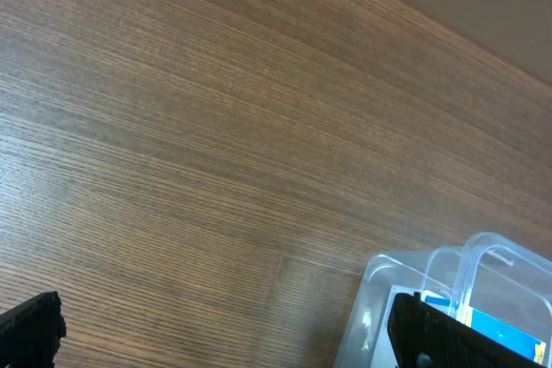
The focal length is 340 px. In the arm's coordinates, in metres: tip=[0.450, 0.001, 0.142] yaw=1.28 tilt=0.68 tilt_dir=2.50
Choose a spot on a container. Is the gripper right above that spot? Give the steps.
Container: at (494, 278)
Spot straight below the gripper: (167, 274)
Error right in the image ≈ 0.213 m
Error up in the image ≈ -0.001 m
Image right, in the arm's axes = (cos(yaw), sin(yaw)) = (cos(1.28), sin(1.28)) = (0.287, 0.958)
Image up, in the arm's axes = (-sin(yaw), cos(yaw)) = (-0.958, 0.287)
Move = error right * image right + error up * image up = 0.213 * (0.287, 0.958) + (-0.001) * (-0.958, 0.287) = (0.062, 0.204) m
Target = tip + move = (0.450, 0.001) + (0.062, 0.204) = (0.512, 0.205) m
Length of the move = sqrt(0.062^2 + 0.204^2) = 0.213 m
Lined up (within 0.02 m)? 0.213 >= 0.02, so no
